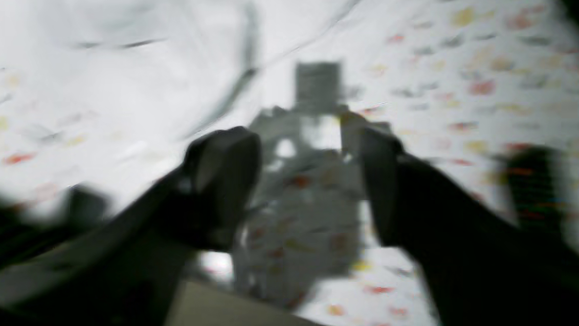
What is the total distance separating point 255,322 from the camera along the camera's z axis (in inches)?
10.26

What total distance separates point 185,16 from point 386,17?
16.0 centimetres

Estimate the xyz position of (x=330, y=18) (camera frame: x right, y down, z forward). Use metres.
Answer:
(0.033, -0.115, 0.220)

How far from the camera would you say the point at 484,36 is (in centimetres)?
23.6

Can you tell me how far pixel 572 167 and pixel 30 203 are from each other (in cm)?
47.9

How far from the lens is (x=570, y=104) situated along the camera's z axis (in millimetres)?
251

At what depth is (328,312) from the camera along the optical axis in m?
0.262

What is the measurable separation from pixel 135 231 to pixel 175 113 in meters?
0.176

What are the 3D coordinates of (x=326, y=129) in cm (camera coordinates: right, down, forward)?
(3.1, -2.8, 23.7)

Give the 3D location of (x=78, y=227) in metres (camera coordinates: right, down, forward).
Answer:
(-0.167, 0.051, 0.228)

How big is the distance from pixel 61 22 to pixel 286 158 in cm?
19.9

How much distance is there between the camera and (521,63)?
0.242 m

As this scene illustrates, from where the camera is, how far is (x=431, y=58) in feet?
0.773

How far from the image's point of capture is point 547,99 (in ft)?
0.816

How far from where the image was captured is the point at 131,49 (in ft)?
0.710

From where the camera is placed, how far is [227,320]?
10.18 inches

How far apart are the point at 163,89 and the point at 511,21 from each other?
302mm

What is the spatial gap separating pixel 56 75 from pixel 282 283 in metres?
0.246
